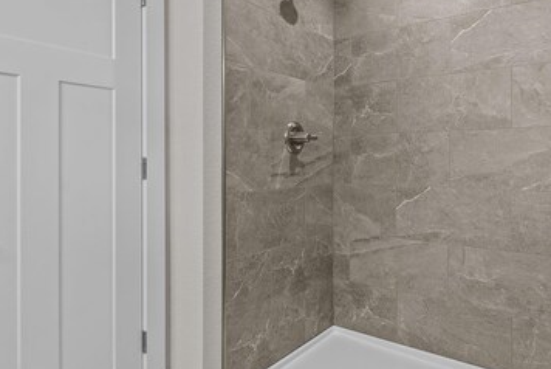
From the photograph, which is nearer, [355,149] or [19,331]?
[19,331]

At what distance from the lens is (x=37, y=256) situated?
1.53 metres

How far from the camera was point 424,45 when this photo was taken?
6.92ft

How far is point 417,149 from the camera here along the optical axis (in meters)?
2.17

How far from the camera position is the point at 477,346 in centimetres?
205

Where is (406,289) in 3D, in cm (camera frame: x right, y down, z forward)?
(74, 58, 228)

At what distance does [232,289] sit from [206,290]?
163 mm

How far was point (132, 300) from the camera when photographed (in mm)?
1798

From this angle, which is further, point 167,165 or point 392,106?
point 392,106

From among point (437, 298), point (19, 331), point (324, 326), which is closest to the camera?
point (19, 331)

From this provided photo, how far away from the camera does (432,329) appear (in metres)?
2.19

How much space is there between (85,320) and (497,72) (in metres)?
2.09

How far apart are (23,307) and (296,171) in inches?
51.5

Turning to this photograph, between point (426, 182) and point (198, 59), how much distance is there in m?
1.32

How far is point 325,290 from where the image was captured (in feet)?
8.33

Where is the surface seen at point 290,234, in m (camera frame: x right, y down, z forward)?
(0.09, 0.27, 2.24)

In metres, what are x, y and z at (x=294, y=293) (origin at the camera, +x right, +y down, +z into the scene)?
(0.12, 0.59, 2.30)

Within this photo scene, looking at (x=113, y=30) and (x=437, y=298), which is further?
(x=437, y=298)

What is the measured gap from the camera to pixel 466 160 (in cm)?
201

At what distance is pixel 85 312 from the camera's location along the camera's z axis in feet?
5.47

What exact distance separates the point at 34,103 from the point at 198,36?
653mm

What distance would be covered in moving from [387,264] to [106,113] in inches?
64.6

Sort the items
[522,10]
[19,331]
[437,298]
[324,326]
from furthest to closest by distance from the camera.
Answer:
[324,326]
[437,298]
[522,10]
[19,331]
